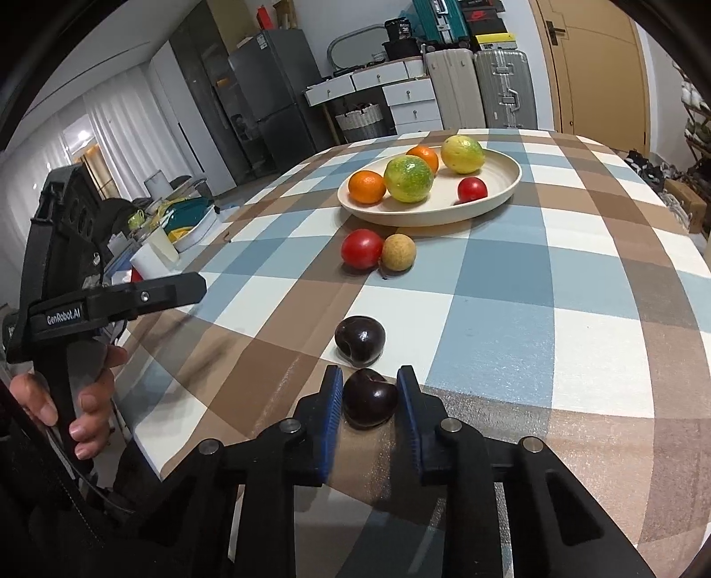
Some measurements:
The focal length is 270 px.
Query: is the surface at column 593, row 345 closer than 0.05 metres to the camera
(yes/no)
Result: no
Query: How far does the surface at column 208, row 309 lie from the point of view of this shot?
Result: 24.6 centimetres
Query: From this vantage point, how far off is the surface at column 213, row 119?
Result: 208.4 centimetres
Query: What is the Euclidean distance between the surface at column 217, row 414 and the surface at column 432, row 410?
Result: 14.5 centimetres
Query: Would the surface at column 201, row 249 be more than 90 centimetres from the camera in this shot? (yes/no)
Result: no
